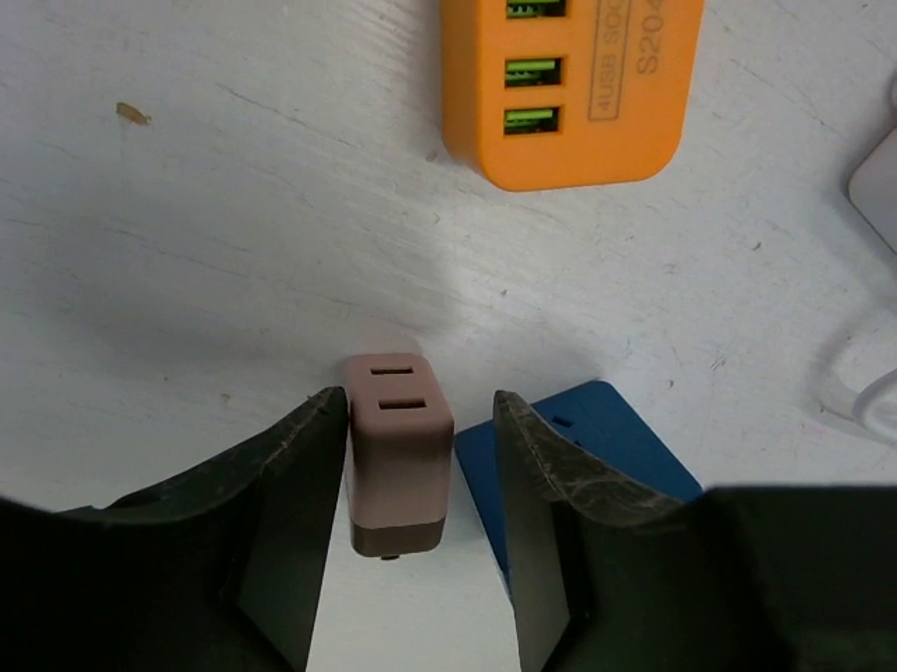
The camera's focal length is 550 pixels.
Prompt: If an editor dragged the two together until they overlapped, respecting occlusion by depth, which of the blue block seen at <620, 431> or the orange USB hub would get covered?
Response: The blue block.

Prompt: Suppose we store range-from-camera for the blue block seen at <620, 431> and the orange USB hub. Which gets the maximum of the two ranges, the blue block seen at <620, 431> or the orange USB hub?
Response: The blue block.

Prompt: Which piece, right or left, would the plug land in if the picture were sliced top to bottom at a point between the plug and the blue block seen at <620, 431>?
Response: Left.

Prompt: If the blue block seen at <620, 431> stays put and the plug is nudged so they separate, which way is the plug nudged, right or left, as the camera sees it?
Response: Left.

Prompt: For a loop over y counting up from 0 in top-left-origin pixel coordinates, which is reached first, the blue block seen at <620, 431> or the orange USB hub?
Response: The orange USB hub.

